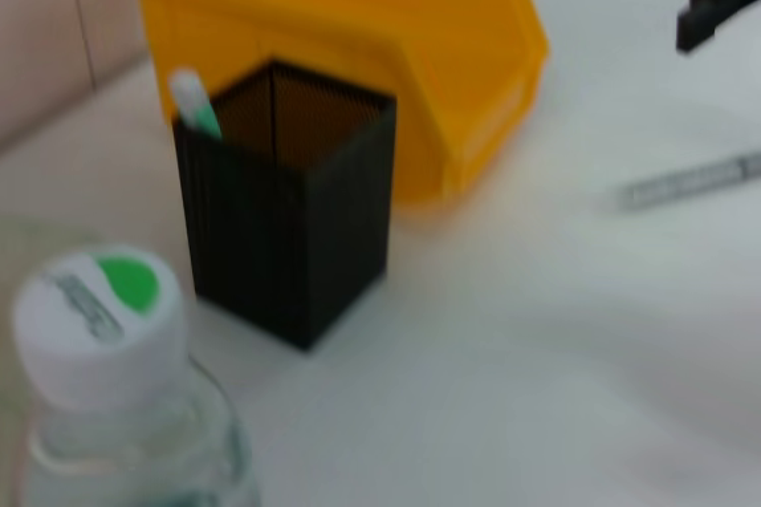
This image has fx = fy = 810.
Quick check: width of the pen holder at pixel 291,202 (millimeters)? Approximately 97 mm
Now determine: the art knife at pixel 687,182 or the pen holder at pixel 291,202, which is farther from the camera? The art knife
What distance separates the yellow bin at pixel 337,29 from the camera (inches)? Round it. Approximately 16 in
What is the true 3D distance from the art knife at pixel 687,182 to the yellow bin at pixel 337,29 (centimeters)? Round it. Approximately 23 cm
